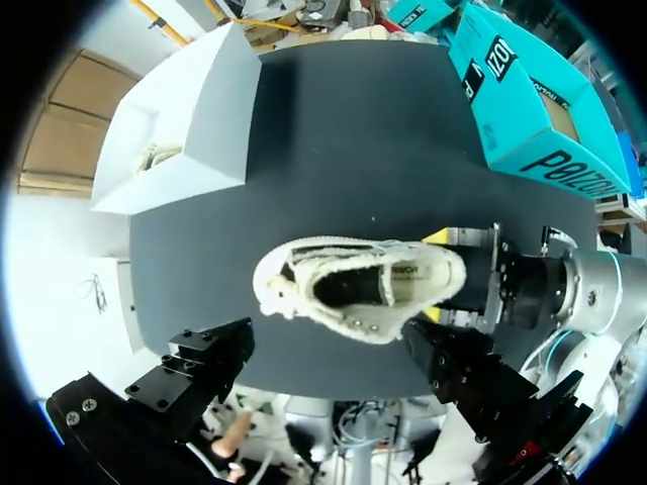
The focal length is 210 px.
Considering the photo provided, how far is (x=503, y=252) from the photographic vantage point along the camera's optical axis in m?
0.182

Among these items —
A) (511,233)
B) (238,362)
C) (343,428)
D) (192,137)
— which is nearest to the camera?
(238,362)

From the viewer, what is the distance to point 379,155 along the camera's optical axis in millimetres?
278

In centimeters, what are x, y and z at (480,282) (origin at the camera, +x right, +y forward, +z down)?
(22.4, 25.6, 5.1)

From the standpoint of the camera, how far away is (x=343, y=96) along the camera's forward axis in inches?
11.16

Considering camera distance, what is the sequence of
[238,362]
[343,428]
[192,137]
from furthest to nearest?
[343,428] → [192,137] → [238,362]

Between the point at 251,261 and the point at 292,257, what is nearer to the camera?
the point at 292,257

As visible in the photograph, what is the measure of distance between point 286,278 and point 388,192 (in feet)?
0.572

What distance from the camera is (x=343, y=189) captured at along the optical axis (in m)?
0.287

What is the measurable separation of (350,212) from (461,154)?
0.199 meters

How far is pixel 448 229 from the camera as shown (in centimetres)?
22.4

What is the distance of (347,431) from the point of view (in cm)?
75.5

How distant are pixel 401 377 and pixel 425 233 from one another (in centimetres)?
22.1

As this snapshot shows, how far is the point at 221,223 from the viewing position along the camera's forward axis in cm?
31.6

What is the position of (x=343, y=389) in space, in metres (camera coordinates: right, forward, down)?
(0.022, 0.289, 0.227)

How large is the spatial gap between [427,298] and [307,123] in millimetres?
302

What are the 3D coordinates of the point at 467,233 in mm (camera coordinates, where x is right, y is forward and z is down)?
(162, 214, -17)

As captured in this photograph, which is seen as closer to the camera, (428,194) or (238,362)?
(238,362)

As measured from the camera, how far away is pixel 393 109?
272 millimetres

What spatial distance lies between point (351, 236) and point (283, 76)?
329 mm

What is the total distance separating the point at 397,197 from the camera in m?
0.275

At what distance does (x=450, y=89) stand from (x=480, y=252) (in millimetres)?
287

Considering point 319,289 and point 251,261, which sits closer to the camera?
point 319,289
